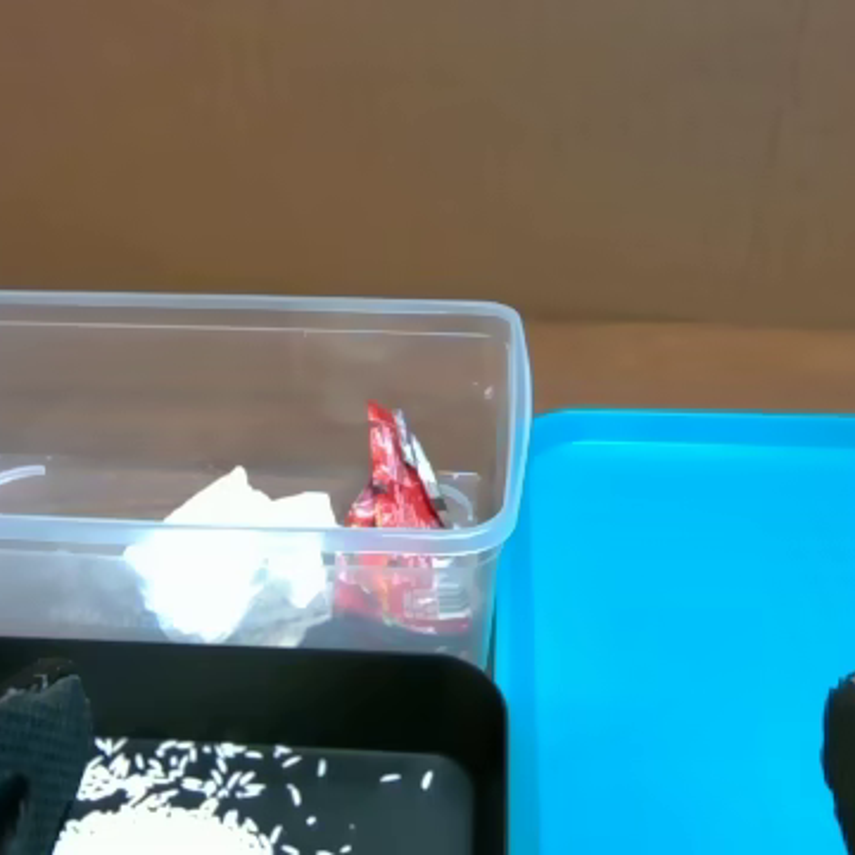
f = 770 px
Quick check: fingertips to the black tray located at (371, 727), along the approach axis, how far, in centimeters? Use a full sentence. Projected onto the approach axis, the distance from the fingertips to the black tray located at (371, 727) comes to 12.8 centimeters.
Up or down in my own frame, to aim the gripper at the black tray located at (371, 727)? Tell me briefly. You'd move down.
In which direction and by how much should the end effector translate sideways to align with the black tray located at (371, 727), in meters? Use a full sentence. Centering the tool tip on the black tray located at (371, 727) calls for a sideways translation of 0.031 meters to the left.
